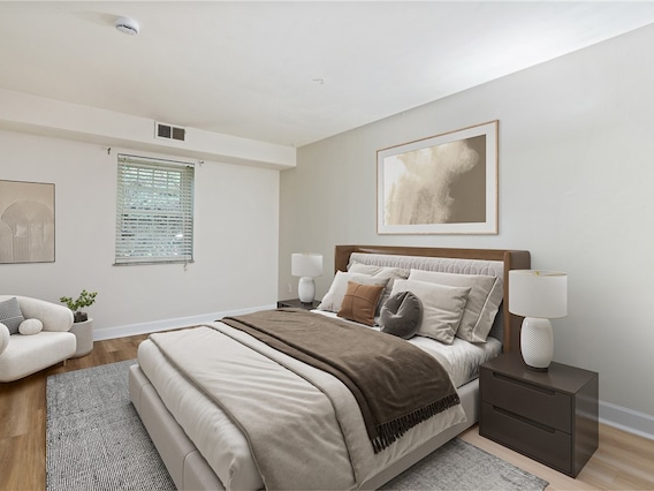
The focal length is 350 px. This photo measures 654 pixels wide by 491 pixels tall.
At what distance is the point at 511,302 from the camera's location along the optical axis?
2.29 meters

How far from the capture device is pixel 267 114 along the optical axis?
3.91 metres

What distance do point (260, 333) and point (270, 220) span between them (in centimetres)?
328

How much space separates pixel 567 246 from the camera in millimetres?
2671

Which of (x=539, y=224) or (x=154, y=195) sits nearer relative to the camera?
(x=539, y=224)

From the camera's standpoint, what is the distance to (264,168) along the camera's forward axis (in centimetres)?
546

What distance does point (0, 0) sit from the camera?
201 cm

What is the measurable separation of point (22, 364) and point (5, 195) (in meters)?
1.83

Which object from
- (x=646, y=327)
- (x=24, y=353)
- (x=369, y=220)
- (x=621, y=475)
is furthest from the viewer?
(x=369, y=220)

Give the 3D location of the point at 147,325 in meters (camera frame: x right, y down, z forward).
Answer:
(-2.29, 1.02, 4.46)

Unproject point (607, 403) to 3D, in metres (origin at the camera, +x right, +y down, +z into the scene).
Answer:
(1.94, 1.10, 2.51)

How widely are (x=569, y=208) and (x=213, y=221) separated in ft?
13.5

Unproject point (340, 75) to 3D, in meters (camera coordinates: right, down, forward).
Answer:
(0.11, -1.42, 2.97)

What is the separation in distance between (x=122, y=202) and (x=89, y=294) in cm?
114

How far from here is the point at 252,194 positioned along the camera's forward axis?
5.37 m

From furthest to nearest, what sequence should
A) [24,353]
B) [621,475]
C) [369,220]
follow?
1. [369,220]
2. [24,353]
3. [621,475]

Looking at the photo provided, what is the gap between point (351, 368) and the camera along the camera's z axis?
189cm

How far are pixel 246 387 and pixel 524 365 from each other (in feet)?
5.83

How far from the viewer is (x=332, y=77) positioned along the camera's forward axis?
301 centimetres

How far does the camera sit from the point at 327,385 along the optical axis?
1719 millimetres

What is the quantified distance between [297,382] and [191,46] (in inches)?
93.9

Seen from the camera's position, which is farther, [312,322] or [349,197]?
[349,197]

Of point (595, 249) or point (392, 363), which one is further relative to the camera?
point (595, 249)
